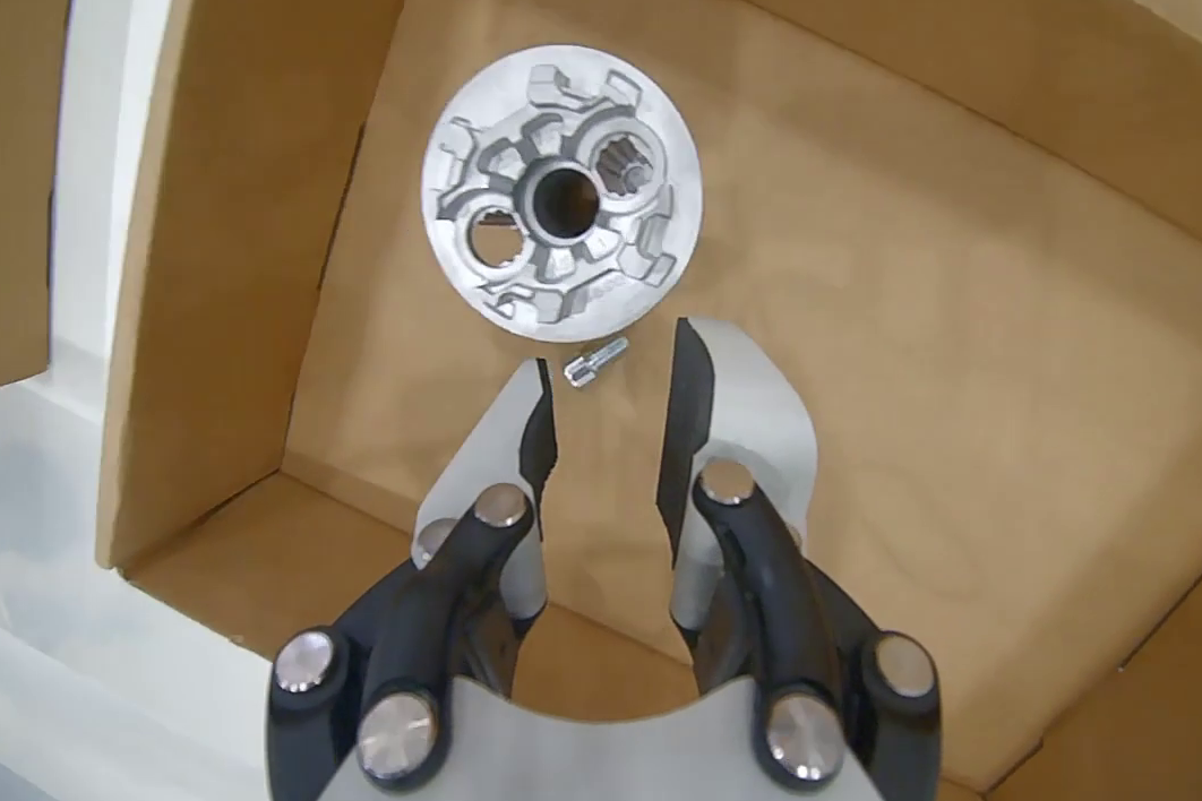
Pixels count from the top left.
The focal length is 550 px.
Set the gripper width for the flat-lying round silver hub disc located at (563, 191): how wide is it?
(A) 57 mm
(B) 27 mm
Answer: A
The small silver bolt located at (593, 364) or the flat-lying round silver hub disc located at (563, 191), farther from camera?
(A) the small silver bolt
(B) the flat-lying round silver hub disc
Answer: A
